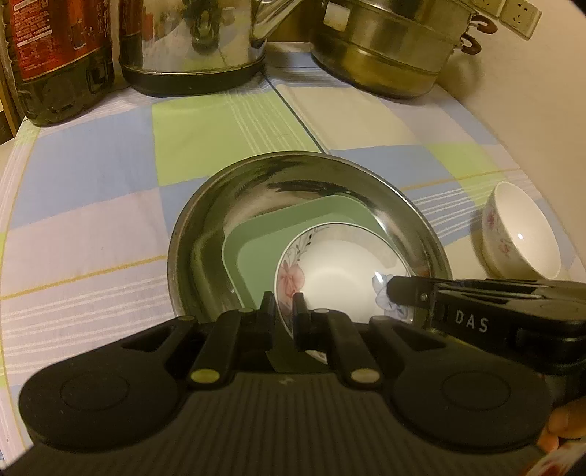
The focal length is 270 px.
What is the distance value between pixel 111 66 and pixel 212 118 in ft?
0.621

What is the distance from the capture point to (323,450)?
3.8 cm

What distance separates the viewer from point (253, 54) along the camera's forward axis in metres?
0.319

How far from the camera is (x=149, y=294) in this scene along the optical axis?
0.566 ft

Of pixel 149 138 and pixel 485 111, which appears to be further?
pixel 485 111

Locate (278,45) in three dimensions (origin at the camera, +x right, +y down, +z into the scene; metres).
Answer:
(-0.015, -0.373, 0.455)

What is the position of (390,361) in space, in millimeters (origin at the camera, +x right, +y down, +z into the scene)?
(31, 39, 71)

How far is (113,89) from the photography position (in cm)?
29.9

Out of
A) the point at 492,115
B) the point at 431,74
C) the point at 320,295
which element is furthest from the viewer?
the point at 492,115

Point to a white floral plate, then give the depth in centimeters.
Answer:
[341, 271], 19.1 centimeters

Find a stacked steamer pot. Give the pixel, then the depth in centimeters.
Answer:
(388, 44), 31.5 centimeters

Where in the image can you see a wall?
[542, 110]

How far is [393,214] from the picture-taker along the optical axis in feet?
0.752

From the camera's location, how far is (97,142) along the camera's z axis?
9.46 inches

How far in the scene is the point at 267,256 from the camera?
20.5cm

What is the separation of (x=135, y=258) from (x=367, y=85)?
408mm

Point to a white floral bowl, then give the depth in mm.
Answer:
[520, 238], 236 mm

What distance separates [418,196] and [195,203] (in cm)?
23.3

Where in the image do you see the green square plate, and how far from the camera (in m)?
(293, 223), 0.223 m

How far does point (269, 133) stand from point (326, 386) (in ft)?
0.913

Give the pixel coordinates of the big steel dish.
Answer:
[234,205]

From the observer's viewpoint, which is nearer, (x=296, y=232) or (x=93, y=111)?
(x=296, y=232)

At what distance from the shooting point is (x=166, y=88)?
11.53 inches
